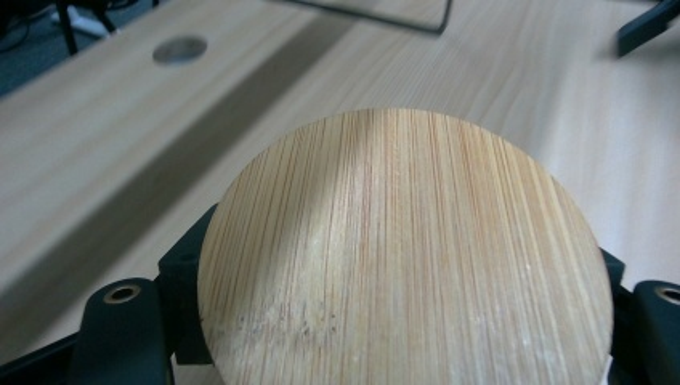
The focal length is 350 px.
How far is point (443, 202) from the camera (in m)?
0.07
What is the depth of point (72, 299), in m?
0.22
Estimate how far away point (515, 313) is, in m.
0.06
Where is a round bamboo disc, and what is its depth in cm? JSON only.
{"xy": [401, 257], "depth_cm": 6.6}
